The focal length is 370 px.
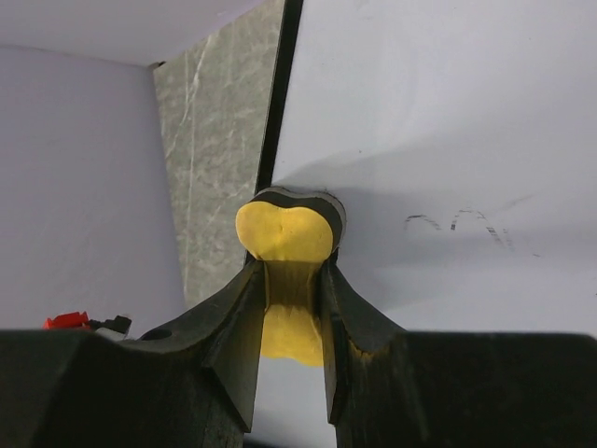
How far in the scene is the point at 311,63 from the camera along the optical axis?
0.412 feet

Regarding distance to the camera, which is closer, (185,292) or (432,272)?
(432,272)

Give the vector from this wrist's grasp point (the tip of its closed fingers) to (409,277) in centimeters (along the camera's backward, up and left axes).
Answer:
(-0.6, -0.5, -4.9)

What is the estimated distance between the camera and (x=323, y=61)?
0.406ft

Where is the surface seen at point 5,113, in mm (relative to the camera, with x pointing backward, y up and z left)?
(-483, 145, 401)

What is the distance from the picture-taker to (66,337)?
3.4cm

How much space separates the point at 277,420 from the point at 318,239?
0.449 feet

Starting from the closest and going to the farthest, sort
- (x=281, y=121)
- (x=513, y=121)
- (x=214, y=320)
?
(x=214, y=320) → (x=513, y=121) → (x=281, y=121)

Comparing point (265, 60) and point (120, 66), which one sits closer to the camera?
point (265, 60)

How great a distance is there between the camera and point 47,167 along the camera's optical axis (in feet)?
1.70

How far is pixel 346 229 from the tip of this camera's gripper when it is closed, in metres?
0.03

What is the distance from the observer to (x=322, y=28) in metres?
0.12

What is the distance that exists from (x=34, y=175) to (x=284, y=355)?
529 millimetres

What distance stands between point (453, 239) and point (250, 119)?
1.035 feet

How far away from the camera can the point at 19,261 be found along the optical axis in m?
0.50

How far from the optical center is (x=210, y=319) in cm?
8.5

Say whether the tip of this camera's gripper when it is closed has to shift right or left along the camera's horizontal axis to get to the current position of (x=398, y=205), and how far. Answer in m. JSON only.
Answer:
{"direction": "right", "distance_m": 0.041}

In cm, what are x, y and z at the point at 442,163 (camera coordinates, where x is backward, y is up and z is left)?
(-13.0, 2.1, -4.9)

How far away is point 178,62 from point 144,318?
1.370 feet

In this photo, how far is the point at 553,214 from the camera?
0.426 ft

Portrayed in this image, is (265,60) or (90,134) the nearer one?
(265,60)

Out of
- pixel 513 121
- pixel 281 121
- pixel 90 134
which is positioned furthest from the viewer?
pixel 90 134

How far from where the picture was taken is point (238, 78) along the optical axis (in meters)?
0.41

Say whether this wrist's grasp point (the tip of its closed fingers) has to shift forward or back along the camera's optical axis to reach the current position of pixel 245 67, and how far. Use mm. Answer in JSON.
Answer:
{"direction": "forward", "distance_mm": 252}

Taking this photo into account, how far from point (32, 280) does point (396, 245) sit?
56.5cm

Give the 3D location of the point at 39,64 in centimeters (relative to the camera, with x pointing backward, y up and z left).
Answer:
(-50.4, 21.9, 37.1)

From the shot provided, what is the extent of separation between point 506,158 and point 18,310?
0.62m
